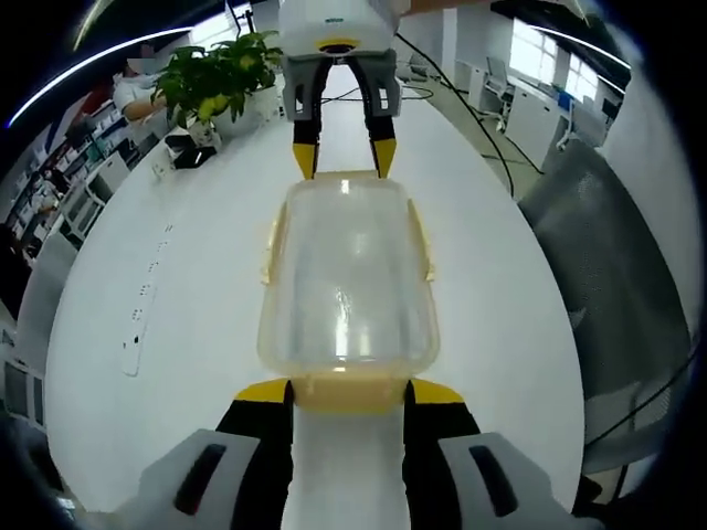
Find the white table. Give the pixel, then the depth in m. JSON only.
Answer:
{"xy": [166, 287], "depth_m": 0.258}

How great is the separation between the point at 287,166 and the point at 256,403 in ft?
1.28

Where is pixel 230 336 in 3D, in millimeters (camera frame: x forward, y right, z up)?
(220, -127, -67)

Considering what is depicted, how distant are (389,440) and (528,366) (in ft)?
0.53

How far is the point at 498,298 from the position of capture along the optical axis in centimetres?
22.3

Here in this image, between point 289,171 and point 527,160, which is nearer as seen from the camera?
point 289,171

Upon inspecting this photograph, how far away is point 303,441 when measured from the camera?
0.16 m

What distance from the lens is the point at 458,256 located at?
255mm

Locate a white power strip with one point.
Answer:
[135,353]

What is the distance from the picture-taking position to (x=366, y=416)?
0.17m

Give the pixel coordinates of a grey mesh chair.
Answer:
(630, 298)

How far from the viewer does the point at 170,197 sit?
0.38 m

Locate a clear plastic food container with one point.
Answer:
(345, 276)

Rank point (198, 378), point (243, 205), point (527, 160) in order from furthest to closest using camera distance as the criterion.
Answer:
point (527, 160), point (243, 205), point (198, 378)

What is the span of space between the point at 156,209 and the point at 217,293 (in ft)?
1.11

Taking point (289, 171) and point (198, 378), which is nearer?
point (198, 378)

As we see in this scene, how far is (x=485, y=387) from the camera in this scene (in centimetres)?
17.6

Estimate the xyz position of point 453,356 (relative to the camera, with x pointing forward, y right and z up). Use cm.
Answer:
(19.7, 9.8, -7.8)

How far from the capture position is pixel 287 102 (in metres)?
0.15

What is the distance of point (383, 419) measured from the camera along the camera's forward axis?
0.17 meters

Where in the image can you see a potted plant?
[215,72]

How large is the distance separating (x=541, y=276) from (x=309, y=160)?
31.0cm
